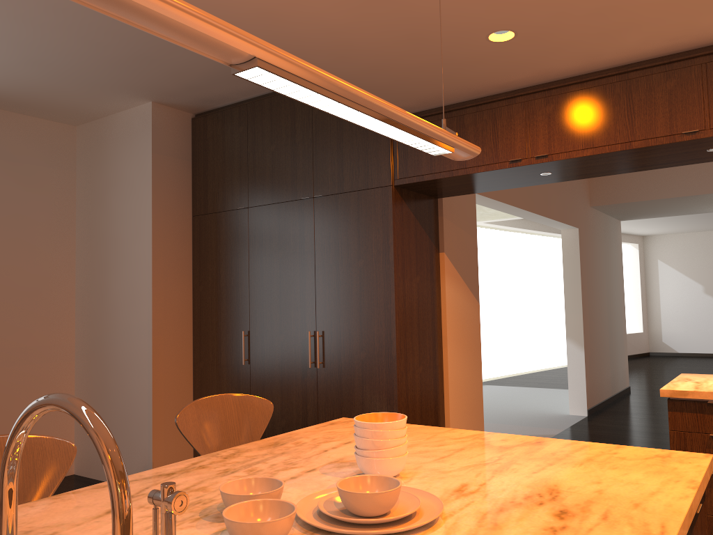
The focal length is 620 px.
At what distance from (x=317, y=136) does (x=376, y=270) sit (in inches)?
42.7

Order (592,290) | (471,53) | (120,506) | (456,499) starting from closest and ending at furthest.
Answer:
(120,506) → (456,499) → (471,53) → (592,290)

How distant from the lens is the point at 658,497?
136 cm

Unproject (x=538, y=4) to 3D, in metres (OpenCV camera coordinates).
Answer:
(0.76, -1.10, 2.58)

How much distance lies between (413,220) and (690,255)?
13.3 meters

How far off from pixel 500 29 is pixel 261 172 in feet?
7.68

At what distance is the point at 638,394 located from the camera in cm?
897

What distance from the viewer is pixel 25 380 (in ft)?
16.3

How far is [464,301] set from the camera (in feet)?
15.5

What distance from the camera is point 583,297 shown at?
752 cm

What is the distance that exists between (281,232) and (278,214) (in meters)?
0.14

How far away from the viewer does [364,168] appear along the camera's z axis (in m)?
4.13

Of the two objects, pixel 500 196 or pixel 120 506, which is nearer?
pixel 120 506

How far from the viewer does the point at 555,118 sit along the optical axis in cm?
343

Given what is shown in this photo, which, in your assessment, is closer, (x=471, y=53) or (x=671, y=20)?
(x=671, y=20)

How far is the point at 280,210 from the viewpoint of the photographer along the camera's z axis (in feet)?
14.9

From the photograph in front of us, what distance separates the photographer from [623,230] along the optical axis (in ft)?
46.7

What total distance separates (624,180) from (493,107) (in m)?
4.89

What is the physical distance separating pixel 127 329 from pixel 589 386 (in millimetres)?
5406

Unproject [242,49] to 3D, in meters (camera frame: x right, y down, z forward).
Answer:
(-0.22, -0.42, 1.18)

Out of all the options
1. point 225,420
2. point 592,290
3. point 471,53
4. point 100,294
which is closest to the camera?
point 225,420

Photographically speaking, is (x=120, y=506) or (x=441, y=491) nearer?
(x=120, y=506)

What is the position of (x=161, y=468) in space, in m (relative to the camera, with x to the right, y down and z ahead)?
(-0.54, 0.56, 1.72)
